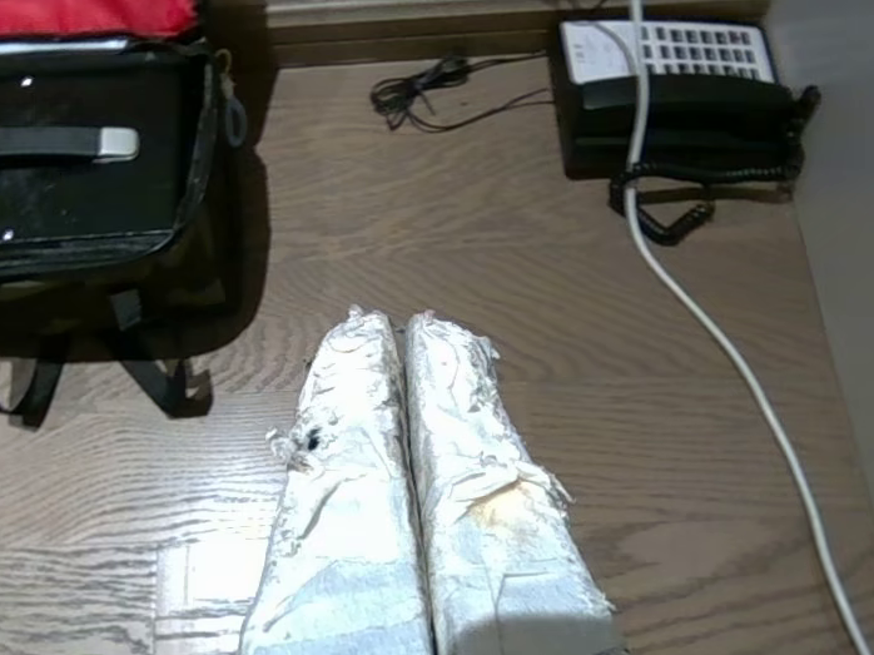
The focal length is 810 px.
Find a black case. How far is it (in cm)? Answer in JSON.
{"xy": [28, 249], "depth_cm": 61.2}
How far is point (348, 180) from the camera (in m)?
0.798
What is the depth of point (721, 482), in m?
0.678
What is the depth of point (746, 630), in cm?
63.8
